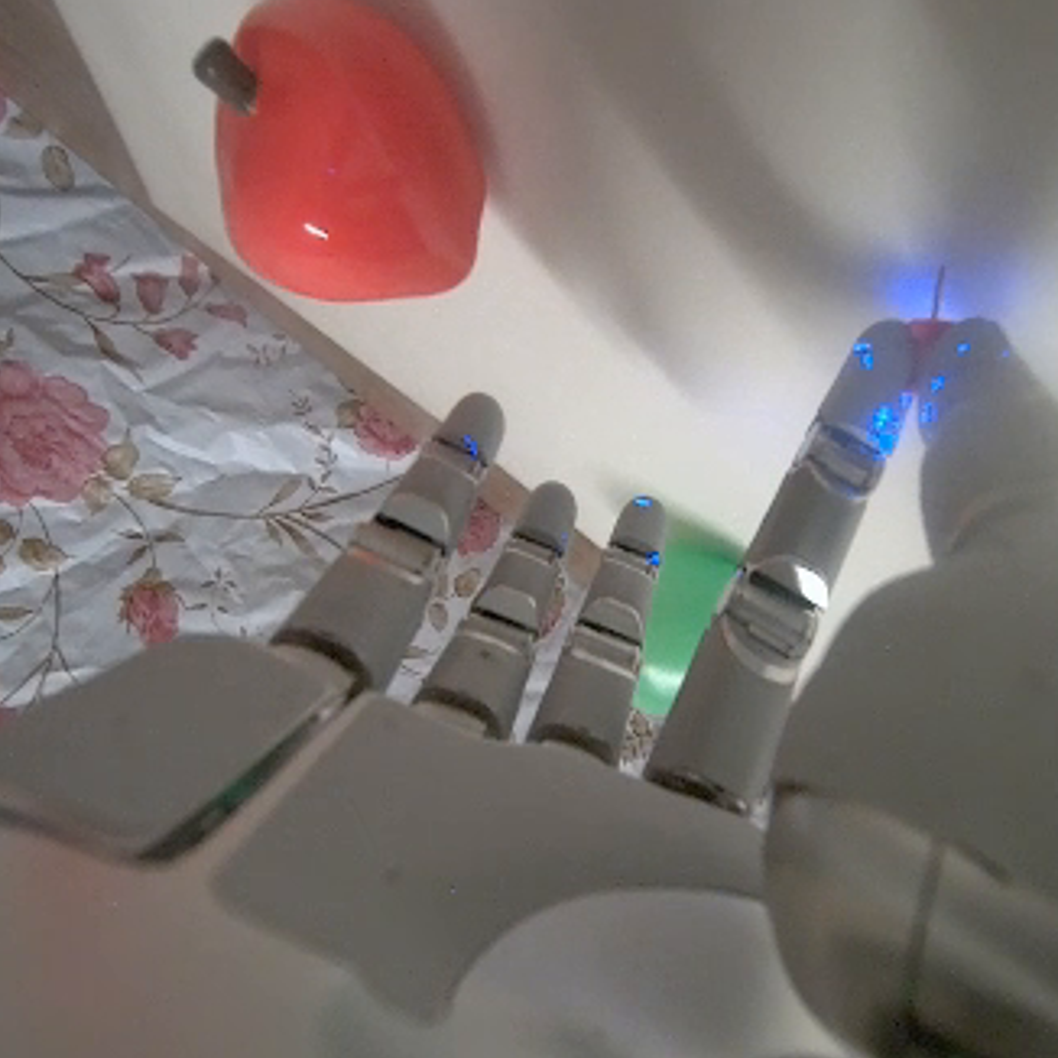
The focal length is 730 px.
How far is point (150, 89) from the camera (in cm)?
25.7
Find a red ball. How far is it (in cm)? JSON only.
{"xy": [348, 189], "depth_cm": 14.7}
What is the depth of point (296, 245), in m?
0.151
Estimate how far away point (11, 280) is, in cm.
43.1
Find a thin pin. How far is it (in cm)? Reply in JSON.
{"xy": [939, 287], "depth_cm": 13.5}
